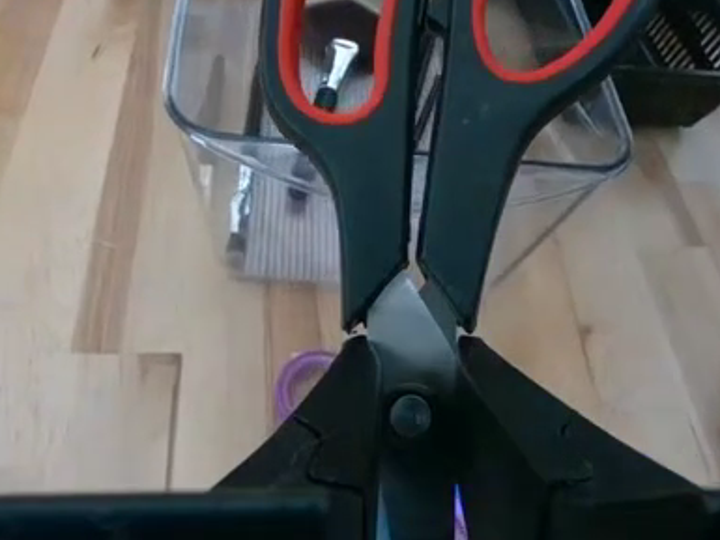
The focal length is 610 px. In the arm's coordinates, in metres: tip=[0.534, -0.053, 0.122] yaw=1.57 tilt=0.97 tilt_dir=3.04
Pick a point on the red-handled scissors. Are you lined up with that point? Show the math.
Red-handled scissors: pixel (500, 101)
Going straight down, the gripper lands at: (414, 363)
Gap right in the picture ≈ 0.010 m
Gap up in the picture ≈ 0.037 m
Picture right, in the arm's axes = (cos(yaw), sin(yaw)) = (cos(1.57), sin(1.57)) = (0.001, 1.000)
Picture up, in the arm's axes = (-sin(yaw), cos(yaw)) = (-1.000, 0.001)
Move = gap right · picture right + gap up · picture up = 0.010 · (0.001, 1.000) + 0.037 · (-1.000, 0.001) = (-0.037, 0.010) m
Goal = tip + move = (0.534, -0.053) + (-0.037, 0.010) = (0.497, -0.043) m
Length of the move = √((-0.037)² + 0.010²) = 0.038 m
Lined up (within 0.02 m)? 0.038 ≥ 0.02, so no
